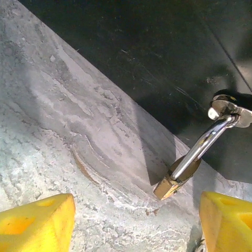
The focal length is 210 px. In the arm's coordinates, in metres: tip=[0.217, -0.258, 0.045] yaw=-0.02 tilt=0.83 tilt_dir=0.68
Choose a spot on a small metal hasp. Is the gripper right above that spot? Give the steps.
Small metal hasp: at (235, 107)
Going straight down, the gripper lands at: (100, 190)
Error right in the picture ≈ 0.029 m
Error up in the picture ≈ 0.043 m
Picture right, in the arm's axes = (cos(yaw), sin(yaw)) = (cos(-0.02), sin(-0.02)) = (1.000, -0.020)
Picture up, in the arm's axes = (-sin(yaw), cos(yaw)) = (0.020, 1.000)
Move = error right × picture right + error up × picture up = 0.029 × (1.000, -0.020) + 0.043 × (0.020, 1.000) = (0.030, 0.042) m
Goal = tip + move = (0.217, -0.258) + (0.030, 0.042) = (0.247, -0.216) m
Distance to move = √(0.030² + 0.042²) = 0.052 m
Lined up (within 0.02 m)? 0.052 ≥ 0.02, so no
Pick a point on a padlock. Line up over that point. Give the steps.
Padlock: at (171, 183)
Going straight down, the gripper lands at: (100, 190)
Error right in the picture ≈ 0.035 m
Error up in the picture ≈ 0.003 m
Picture right, in the arm's axes = (cos(yaw), sin(yaw)) = (cos(-0.02), sin(-0.02)) = (1.000, -0.020)
Picture up, in the arm's axes = (-sin(yaw), cos(yaw)) = (0.020, 1.000)
Move = error right × picture right + error up × picture up = 0.035 × (1.000, -0.020) + 0.003 × (0.020, 1.000) = (0.035, 0.002) m
Goal = tip + move = (0.217, -0.258) + (0.035, 0.002) = (0.252, -0.256) m
Distance to move = √(0.035² + 0.002²) = 0.035 m
Already lined up (within 0.02 m)? 0.035 ≥ 0.02, so no
